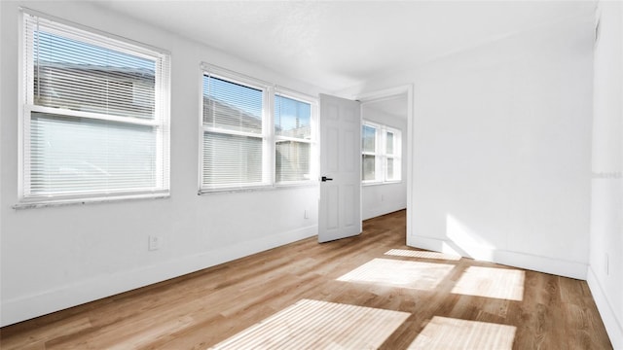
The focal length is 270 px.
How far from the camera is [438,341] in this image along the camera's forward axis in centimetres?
175

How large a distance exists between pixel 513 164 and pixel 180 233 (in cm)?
372

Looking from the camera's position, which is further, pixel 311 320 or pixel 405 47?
pixel 405 47

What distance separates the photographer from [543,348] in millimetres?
1688

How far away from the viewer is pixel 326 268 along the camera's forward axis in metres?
3.06

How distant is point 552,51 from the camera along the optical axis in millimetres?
2846

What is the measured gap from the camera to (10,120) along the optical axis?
1.98 m

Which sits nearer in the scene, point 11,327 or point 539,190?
point 11,327

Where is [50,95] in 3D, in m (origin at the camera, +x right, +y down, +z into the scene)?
(-2.06, -0.63, 2.17)

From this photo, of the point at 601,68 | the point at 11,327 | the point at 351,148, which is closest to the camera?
the point at 11,327

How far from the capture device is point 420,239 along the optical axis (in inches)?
150

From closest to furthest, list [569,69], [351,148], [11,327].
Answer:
[11,327] → [569,69] → [351,148]

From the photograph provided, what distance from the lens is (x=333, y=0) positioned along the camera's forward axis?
2.31 m

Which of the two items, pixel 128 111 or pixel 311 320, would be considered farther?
pixel 128 111

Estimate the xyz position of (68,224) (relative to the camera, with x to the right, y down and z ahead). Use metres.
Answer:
(-1.98, 0.40, 2.24)

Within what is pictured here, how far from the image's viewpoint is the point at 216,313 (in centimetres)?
212

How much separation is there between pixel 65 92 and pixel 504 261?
458 centimetres

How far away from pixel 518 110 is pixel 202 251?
3.84 meters

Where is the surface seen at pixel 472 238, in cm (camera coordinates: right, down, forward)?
(196, 78, 335)

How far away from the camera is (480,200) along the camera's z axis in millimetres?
3299

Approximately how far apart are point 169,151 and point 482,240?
3.67 metres

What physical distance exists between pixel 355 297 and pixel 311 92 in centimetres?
331

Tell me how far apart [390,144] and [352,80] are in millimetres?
3061
